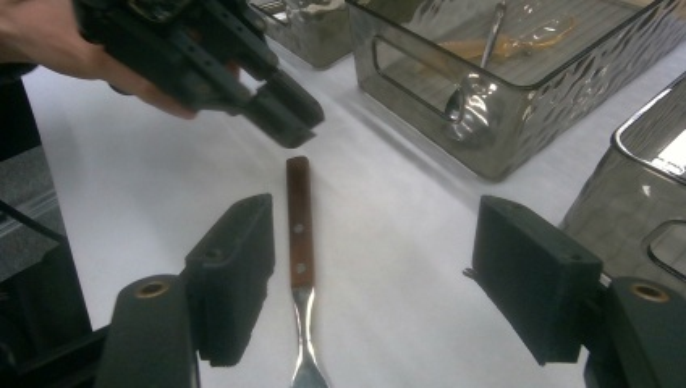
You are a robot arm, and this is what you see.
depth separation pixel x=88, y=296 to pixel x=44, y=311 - 56mm.
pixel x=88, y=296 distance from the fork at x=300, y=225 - 141mm.
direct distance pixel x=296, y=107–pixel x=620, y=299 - 186mm.
